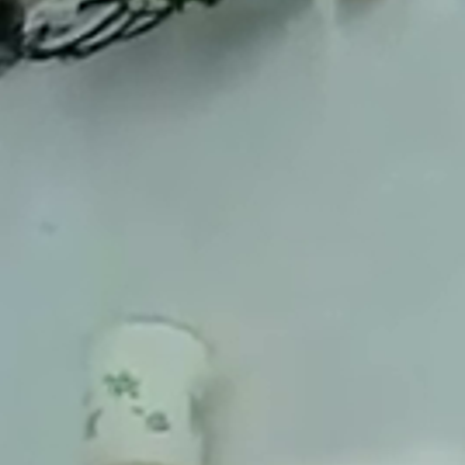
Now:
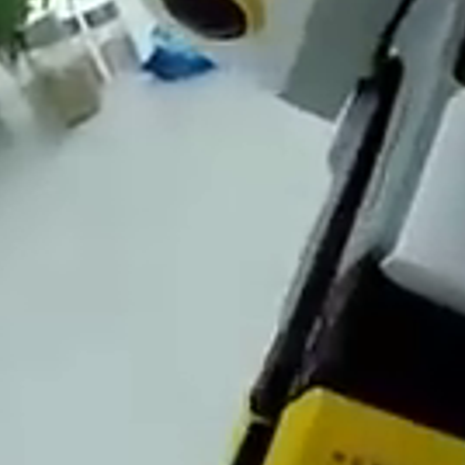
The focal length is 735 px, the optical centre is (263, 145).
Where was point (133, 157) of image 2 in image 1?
[444, 24]
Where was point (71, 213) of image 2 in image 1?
[378, 68]
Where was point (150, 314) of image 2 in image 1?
out of view
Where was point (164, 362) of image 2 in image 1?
out of view
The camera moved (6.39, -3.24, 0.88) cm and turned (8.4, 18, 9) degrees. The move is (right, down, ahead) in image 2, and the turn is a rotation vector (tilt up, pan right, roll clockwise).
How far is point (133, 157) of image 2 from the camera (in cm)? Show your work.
In image 1: (444, 24)
Lens distortion: too large to triangulate
Estimated depth ≈ 67.0 cm
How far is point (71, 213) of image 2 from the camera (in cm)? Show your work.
In image 1: (378, 68)
Lens distortion: too large to triangulate
Estimated depth ≈ 62.0 cm
